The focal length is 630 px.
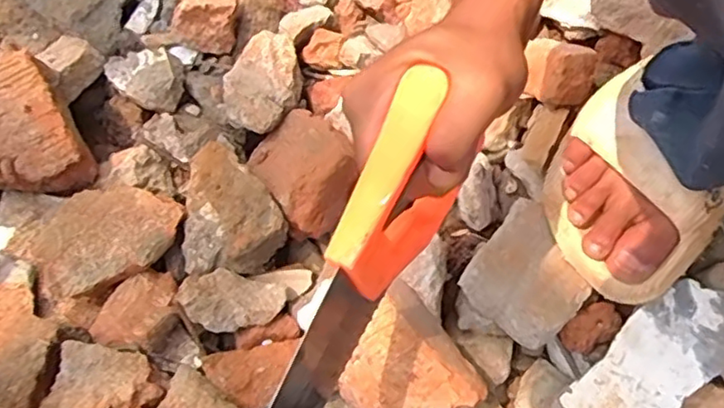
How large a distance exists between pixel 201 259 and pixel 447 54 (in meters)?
0.26

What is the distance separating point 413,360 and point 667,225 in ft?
0.63

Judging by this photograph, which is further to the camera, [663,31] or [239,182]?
[663,31]

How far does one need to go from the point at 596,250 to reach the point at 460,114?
19.5 centimetres

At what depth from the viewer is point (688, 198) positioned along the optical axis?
39.8 cm

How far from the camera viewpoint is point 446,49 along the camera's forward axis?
282 mm

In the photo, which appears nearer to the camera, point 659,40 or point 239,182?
point 239,182

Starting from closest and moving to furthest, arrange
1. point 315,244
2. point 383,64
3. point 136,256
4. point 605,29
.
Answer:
1. point 383,64
2. point 136,256
3. point 315,244
4. point 605,29

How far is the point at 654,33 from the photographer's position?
0.52m

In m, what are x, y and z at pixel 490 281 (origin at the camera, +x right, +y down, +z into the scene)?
(0.087, 0.052, 0.424)

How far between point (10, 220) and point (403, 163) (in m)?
0.36

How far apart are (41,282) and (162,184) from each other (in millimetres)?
113

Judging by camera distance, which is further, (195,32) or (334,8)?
(334,8)

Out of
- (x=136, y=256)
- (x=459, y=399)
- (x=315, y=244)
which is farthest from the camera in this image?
(x=315, y=244)

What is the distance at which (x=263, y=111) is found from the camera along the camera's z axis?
487mm

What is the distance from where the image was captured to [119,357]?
1.353 feet

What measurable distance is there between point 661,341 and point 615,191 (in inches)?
4.07

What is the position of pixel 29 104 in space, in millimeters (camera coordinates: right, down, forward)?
(-242, -72, 457)

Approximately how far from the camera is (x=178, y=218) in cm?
45.9

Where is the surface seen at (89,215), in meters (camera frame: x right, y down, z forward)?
(-0.195, 0.008, 0.450)

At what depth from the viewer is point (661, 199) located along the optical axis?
1.326 feet

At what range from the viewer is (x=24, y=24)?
54.4 cm

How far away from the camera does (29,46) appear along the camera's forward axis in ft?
1.76
